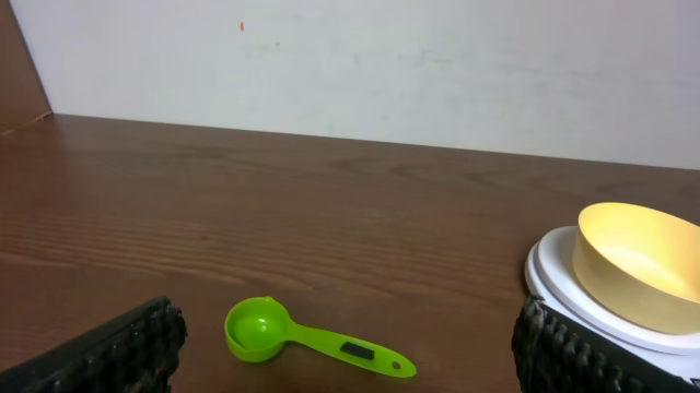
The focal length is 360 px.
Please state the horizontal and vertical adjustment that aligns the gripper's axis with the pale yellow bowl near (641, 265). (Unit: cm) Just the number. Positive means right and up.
[25.7, -12.1]

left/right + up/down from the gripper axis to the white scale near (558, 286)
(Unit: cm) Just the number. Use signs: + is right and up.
[17.1, -12.4]

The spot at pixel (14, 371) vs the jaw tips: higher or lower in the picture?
lower

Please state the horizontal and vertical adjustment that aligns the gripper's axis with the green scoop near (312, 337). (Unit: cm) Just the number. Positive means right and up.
[-2.9, -13.5]

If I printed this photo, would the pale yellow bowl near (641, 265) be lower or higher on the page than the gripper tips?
higher

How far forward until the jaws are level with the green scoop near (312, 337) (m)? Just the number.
0.117

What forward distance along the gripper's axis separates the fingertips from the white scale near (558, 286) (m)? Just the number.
0.160

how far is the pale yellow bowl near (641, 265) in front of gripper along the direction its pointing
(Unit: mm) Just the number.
184

